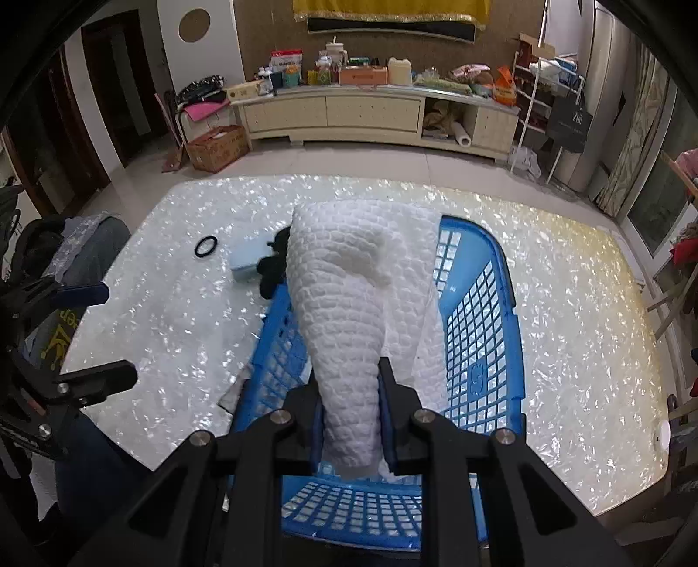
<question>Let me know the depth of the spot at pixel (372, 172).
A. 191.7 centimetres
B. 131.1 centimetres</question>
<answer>B</answer>
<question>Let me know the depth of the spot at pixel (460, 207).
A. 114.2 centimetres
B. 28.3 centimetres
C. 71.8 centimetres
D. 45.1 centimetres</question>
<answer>D</answer>
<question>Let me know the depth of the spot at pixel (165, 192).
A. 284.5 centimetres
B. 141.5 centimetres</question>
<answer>B</answer>
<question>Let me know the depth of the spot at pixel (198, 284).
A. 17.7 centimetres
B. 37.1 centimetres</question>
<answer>B</answer>
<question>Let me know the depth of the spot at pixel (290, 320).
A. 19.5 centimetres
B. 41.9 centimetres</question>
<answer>A</answer>
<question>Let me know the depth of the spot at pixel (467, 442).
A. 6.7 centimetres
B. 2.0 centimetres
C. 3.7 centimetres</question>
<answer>A</answer>
